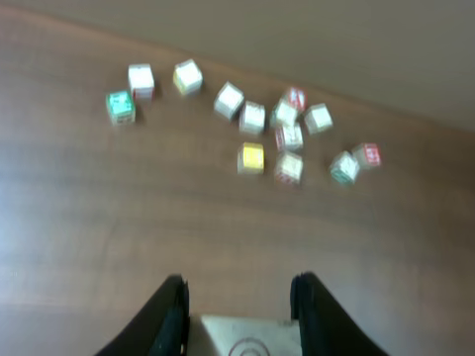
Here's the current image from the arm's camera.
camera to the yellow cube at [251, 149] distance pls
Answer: roughly 45.4 cm
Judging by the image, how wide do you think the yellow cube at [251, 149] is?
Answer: roughly 3.5 cm
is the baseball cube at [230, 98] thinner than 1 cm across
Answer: no
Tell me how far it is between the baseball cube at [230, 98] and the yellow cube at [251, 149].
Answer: roughly 8.3 cm
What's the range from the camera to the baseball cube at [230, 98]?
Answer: roughly 46.7 cm
